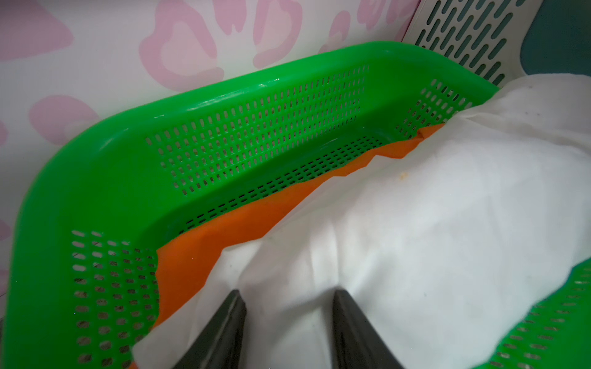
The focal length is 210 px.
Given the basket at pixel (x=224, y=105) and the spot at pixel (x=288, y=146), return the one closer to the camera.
basket at pixel (x=224, y=105)
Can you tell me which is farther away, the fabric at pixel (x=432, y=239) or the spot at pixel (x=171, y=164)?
spot at pixel (x=171, y=164)
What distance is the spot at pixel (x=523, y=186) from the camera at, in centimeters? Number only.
10.3
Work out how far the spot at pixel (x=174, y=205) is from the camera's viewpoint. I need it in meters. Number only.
0.204
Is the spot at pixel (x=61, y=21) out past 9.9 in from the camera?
No
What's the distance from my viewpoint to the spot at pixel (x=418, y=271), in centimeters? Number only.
9.1
